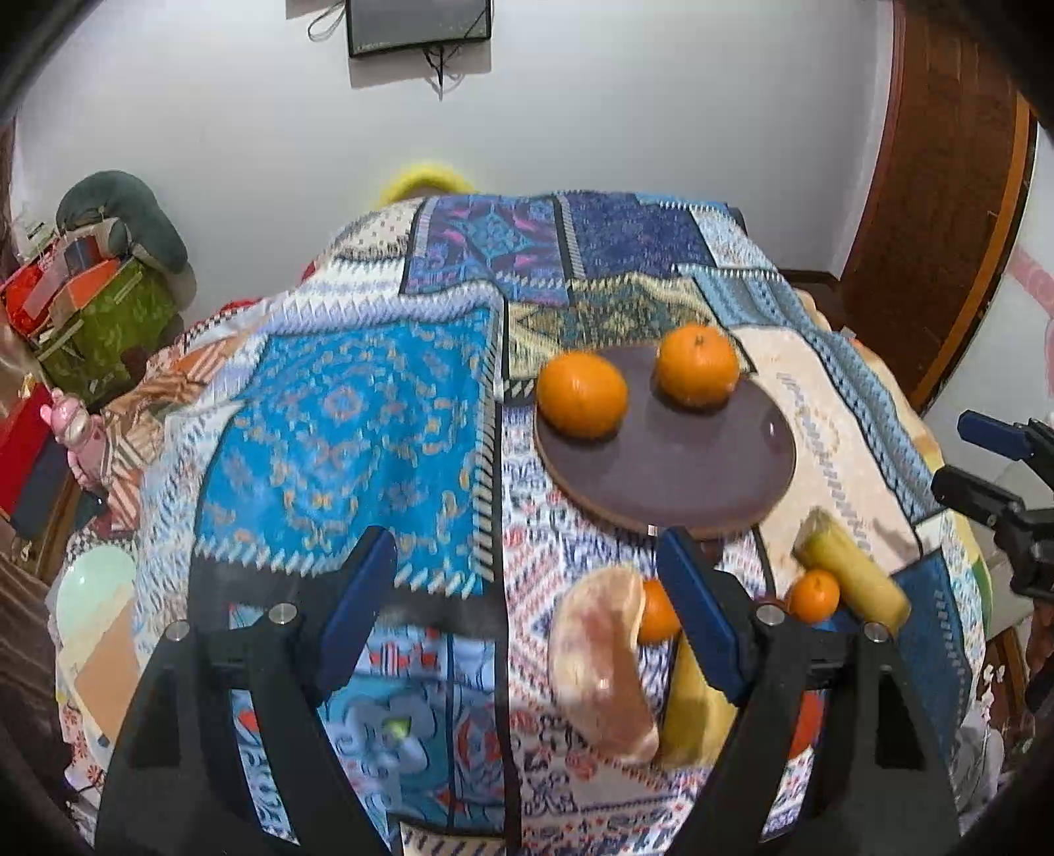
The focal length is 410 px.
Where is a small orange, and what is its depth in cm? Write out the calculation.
Position in the image: (583, 396)
Edges: (539, 374), (623, 416)
Apparent size = √((623 - 539)² + (416 - 374)²) = 94 px
True size ≈ 6.2 cm
Distance from the camera = focal length × true size / apparent size = 410 × 6.2 / 94 = 27.0 cm
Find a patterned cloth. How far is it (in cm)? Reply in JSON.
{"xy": [379, 396], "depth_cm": 28.7}
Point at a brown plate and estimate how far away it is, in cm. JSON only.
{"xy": [711, 473], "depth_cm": 26.1}
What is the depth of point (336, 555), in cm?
21.2
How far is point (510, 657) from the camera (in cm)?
19.2
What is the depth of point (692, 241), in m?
0.509
